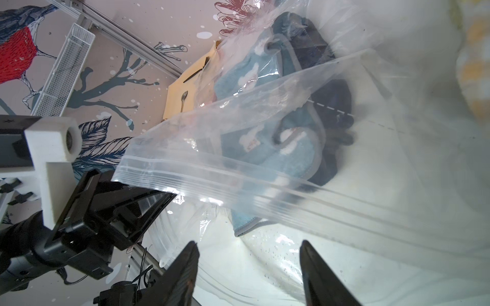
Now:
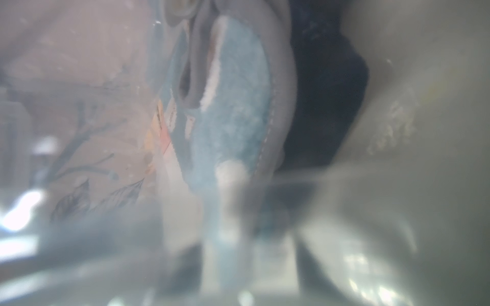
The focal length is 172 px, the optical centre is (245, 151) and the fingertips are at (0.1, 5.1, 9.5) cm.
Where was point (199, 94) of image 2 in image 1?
[282, 147]
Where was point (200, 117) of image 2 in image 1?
[279, 154]
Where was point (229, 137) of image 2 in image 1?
[291, 169]
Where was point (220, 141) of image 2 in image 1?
[287, 169]
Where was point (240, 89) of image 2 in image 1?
[302, 159]
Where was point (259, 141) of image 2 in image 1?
[299, 175]
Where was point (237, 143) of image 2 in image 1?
[292, 172]
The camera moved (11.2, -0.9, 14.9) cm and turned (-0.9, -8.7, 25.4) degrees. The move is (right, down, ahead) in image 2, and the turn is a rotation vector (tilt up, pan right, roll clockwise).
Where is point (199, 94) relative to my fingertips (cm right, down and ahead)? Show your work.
In image 1: (282, 147)
Lens distortion: small
With the camera's turn undone = (282, 147) rotated by (0.9, 8.7, -25.4) degrees = (303, 122)
Disparity in x = 303 − 199 = 104 px
Pixels from centre = 303 − 245 = 58 px
Depth = (focal length × move right − pixels from centre × move ahead) / disparity = (172 × 11.2 − 58 × 14.9) / 104 = (1926.4 − 864.2) / 104 = 1062.2 / 104 = 10.2 cm
Right of the camera ≈ -2.8 cm
Down from the camera ≈ -3.2 cm
Offset = (right, down, depth) − fingertips = (-2.8, -3.2, 10.2) − (0.1, 5.1, 9.5) = (-2.9, -8.3, 0.7) cm
Between the fingers? no
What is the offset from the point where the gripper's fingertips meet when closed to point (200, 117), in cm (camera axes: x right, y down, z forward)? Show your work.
In image 1: (279, 154)
Lens distortion: small
With the camera's turn undone = (279, 154) rotated by (0.9, 8.7, -25.4) degrees = (304, 130)
Disparity in x = 304 − 200 = 104 px
Pixels from centre = 304 − 245 = 59 px
Depth = (focal length × move right − pixels from centre × move ahead) / disparity = (172 × 11.2 − 59 × 14.9) / 104 = (1926.4 − 879.1) / 104 = 1047.3 / 104 = 10.1 cm
Right of the camera = (x − centre x) × depth / focal length = (200 − 245) × 10.1 / 172 = -2.6 cm
Down from the camera = (y − centre y) × depth / focal length = (117 − 151) × 10.1 / 172 = -2.0 cm
Offset = (right, down, depth) − fingertips = (-2.6, -2.0, 10.1) − (0.1, 5.1, 9.5) = (-2.7, -7.1, 0.6) cm
Between the fingers? no
